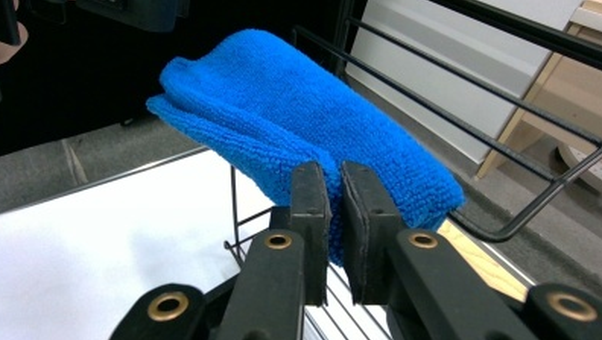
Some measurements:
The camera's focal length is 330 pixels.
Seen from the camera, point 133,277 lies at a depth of 14 in.
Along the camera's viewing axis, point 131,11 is 6 in out.
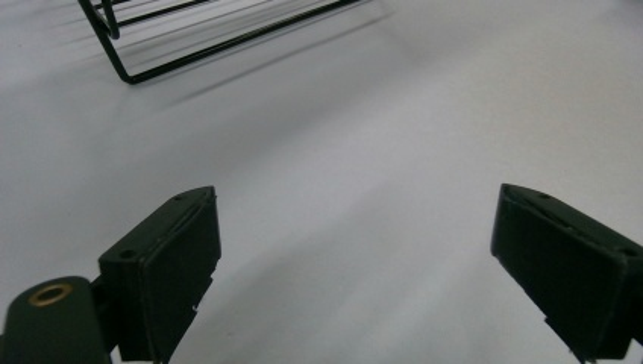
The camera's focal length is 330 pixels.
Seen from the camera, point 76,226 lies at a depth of 5 in.
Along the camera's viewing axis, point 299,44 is 8 in out.
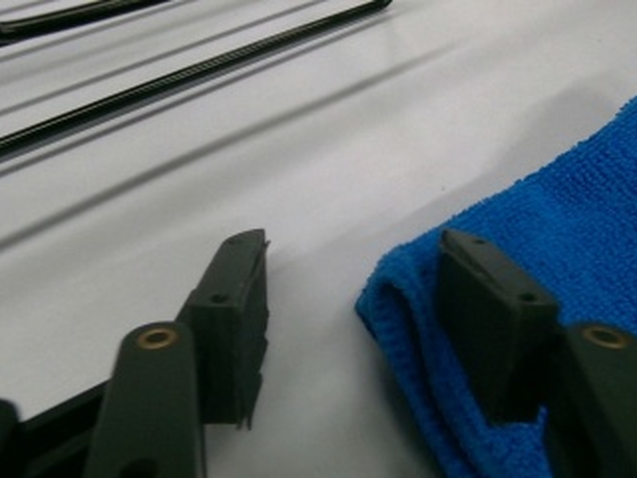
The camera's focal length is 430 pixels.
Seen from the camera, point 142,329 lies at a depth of 3 in.
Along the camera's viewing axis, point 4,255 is 4 in out.
